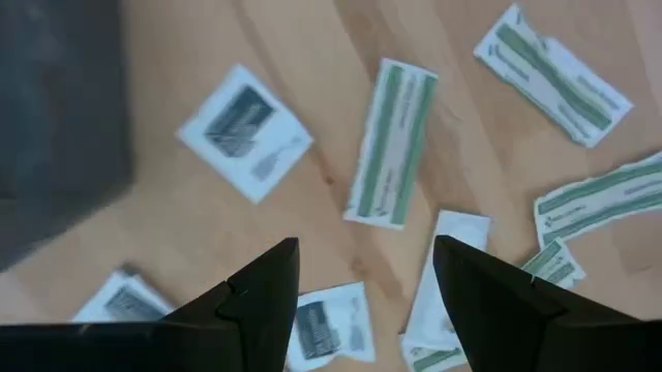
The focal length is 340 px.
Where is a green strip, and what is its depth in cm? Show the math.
Pixel: (390, 142)
Edge pixels: (373, 226), (411, 65)
Apparent size = sqrt((411 - 373)^2 + (226 - 65)^2) = 165 px
Physical size ≈ 9.1 cm
Depth = focal length * physical size / apparent size = 340 * 9.1 / 165 = 18.8 cm
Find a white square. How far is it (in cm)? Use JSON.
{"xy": [245, 132], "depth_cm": 18.1}
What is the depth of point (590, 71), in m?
0.183
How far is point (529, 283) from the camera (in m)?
0.071
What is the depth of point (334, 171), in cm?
18.8
